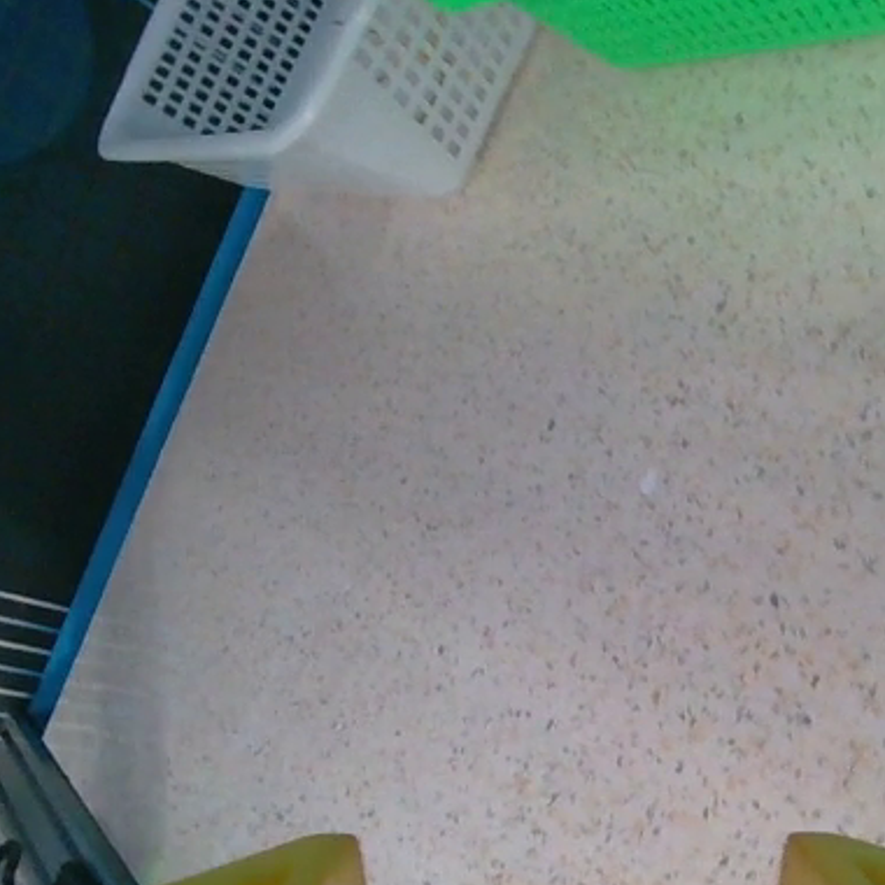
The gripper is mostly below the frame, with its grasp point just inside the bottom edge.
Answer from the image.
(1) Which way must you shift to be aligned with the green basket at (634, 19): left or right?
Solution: right
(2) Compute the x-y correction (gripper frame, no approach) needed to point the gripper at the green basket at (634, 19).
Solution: 2.7 cm to the right, 9.9 cm up
